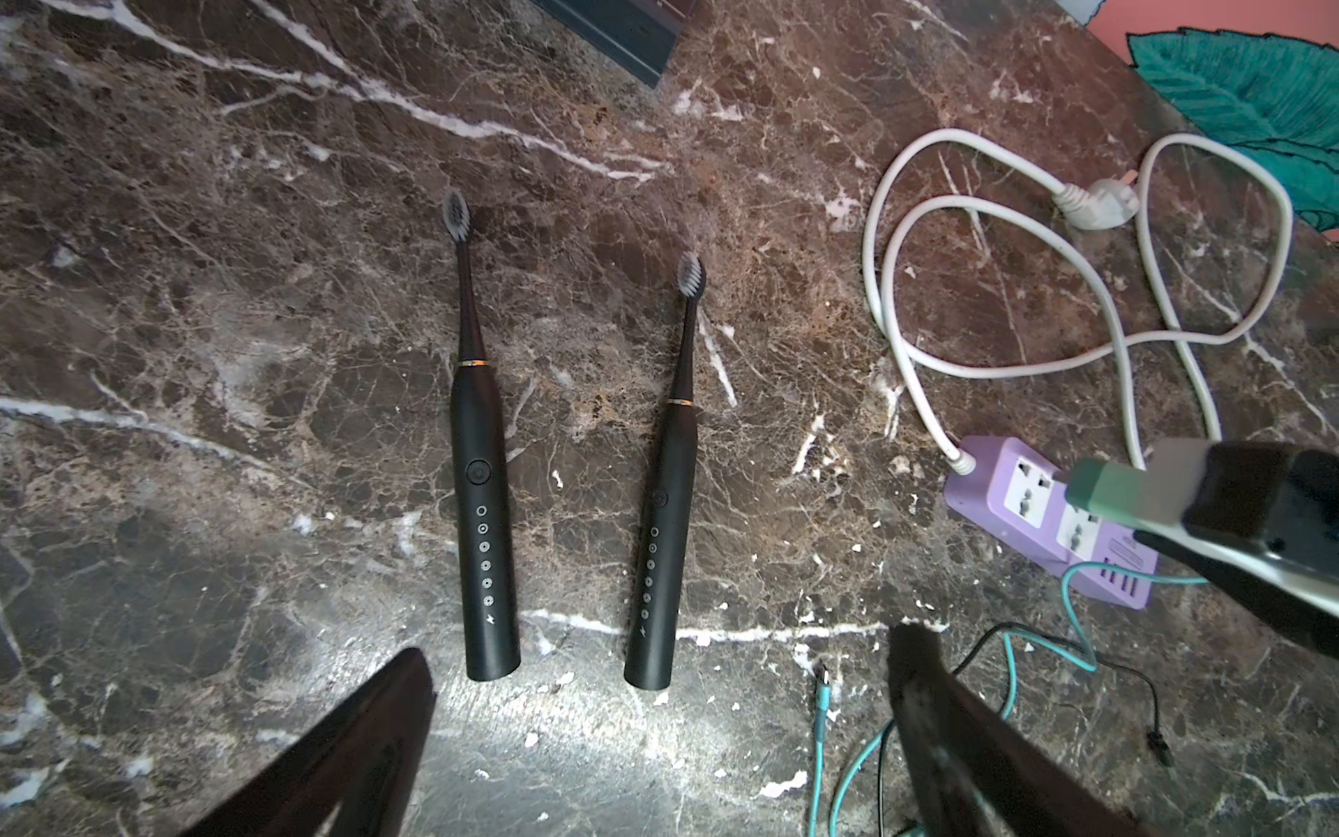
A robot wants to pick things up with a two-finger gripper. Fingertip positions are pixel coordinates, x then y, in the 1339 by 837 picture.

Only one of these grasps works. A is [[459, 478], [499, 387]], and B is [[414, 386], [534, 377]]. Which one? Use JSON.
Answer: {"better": "B", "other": "too_narrow"}

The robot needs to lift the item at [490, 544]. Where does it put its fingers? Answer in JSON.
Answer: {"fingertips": [[429, 437], [528, 428]]}

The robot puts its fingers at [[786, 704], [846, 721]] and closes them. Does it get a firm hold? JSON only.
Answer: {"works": true}

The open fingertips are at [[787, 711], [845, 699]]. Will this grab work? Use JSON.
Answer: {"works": true}

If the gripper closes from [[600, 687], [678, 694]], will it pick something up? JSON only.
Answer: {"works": false, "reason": "slips"}

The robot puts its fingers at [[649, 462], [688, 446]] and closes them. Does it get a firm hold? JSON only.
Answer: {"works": false, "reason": "too_narrow"}

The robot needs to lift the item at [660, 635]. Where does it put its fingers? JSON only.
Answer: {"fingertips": [[630, 457], [704, 467]]}

